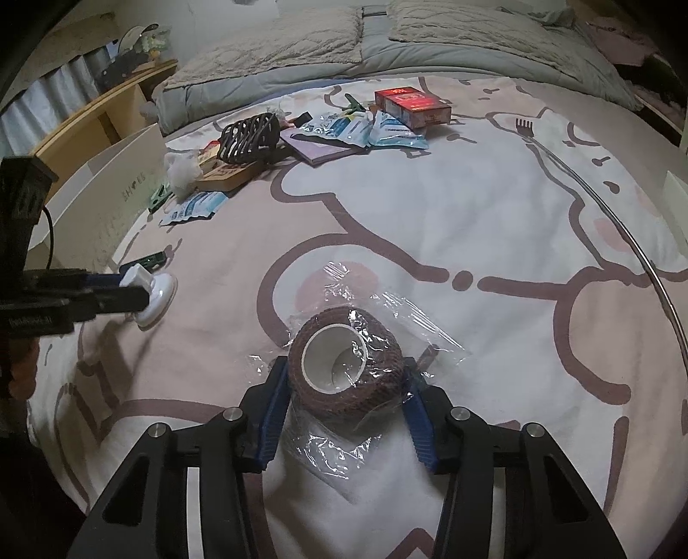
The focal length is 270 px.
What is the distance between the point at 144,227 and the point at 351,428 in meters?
0.35

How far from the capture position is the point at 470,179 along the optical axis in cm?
19.1

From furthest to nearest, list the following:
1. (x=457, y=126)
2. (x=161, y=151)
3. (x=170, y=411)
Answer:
(x=161, y=151)
(x=457, y=126)
(x=170, y=411)

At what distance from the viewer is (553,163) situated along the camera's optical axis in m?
0.19

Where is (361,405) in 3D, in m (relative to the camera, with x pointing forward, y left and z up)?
(0.090, -0.006, -0.039)

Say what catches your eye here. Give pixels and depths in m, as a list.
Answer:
- brown bandage roll [346,363]: 0.103 m

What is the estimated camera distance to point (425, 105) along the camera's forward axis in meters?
0.23

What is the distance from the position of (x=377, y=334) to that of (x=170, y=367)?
5.34 inches

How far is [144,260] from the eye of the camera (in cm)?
20.7

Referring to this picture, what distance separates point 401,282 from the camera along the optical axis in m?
0.15

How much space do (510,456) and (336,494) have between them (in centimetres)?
7.1

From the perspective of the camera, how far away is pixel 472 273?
14.1 cm

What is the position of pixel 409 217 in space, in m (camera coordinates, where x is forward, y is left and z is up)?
(0.177, -0.044, 0.055)

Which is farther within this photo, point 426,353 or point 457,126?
point 457,126

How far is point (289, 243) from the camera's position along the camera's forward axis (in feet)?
0.60

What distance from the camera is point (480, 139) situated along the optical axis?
23.2 cm

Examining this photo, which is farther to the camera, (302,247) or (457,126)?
(457,126)

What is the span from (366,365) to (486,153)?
24.7 centimetres
